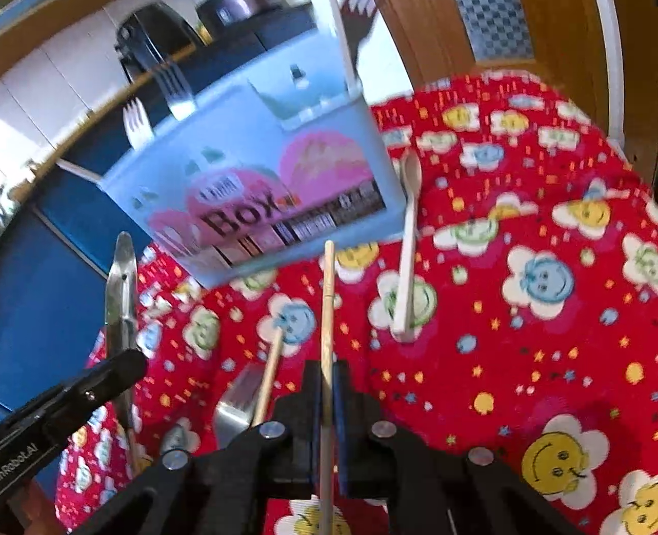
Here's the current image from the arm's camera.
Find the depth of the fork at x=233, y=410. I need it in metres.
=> 0.167 metres.
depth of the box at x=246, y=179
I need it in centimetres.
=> 17.5 centimetres.
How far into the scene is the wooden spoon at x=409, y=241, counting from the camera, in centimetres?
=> 18.1 centimetres.
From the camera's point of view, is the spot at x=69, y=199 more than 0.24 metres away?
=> Yes.
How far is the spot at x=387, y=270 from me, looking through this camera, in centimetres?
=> 18.0 centimetres.
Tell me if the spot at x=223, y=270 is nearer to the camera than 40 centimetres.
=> Yes.
